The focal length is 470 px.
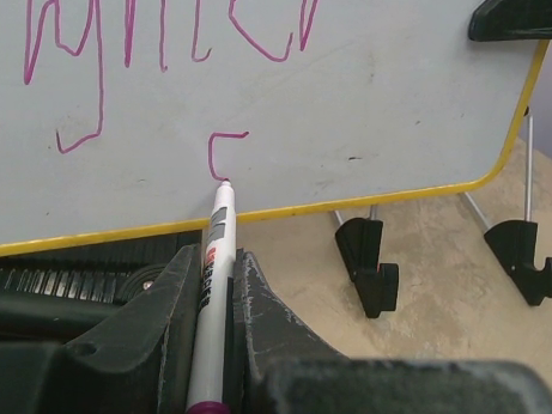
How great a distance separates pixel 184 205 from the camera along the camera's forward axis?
0.678 ft

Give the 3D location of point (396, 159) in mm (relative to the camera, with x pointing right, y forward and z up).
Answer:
(59, 233, 23)

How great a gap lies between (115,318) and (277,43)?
0.131 m

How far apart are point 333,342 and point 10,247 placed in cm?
19.5

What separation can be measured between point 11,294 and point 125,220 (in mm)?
56

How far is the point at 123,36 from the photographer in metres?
0.162

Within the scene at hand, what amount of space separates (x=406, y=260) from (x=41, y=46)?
0.298 metres

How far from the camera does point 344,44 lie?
0.192 meters

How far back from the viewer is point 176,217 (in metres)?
0.208

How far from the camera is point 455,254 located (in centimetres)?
39.2

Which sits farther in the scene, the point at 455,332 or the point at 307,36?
the point at 455,332

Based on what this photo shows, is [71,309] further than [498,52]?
No

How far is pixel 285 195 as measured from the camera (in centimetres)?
22.2

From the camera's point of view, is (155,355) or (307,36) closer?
(155,355)

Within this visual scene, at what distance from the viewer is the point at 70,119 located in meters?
0.170

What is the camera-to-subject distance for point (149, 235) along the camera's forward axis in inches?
8.22

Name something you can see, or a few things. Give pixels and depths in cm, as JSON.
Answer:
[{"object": "marker", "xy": [210, 308], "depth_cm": 11.5}]

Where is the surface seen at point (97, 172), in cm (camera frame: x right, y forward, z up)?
(-7.3, 18.5, 1.4)
